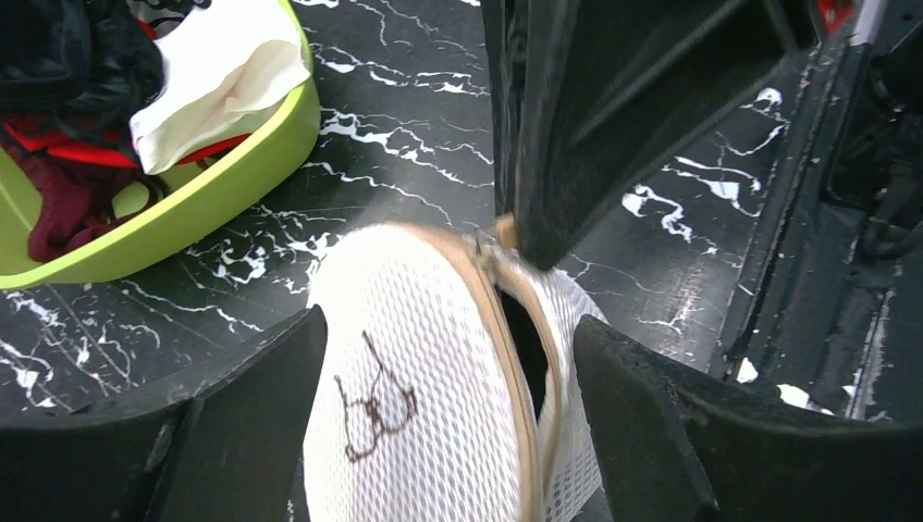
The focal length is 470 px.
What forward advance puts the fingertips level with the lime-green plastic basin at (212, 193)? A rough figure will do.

146 mm

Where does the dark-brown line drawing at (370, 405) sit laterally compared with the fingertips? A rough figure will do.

26 mm left

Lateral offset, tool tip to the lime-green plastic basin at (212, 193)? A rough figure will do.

154 mm left

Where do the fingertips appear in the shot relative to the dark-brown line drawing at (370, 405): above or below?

above

